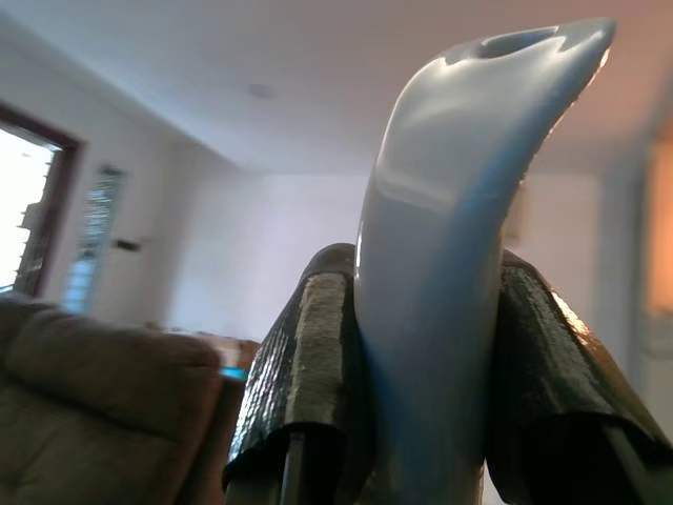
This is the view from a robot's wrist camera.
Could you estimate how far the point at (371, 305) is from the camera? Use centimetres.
6.2 cm

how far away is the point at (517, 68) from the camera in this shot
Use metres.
0.063 m

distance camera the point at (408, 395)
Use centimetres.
6.2 cm

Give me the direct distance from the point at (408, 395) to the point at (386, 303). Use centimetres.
1.4 cm

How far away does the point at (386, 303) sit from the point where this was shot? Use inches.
2.4 in

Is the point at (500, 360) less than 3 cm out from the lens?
nope

